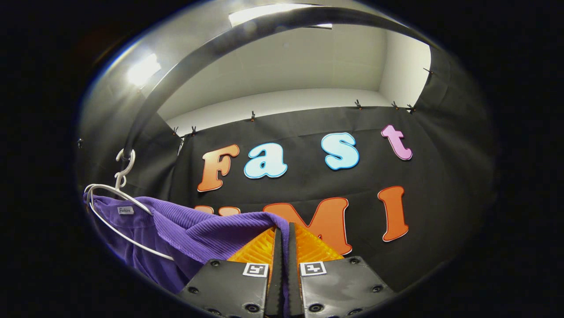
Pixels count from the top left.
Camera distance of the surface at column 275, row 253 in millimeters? 80 mm
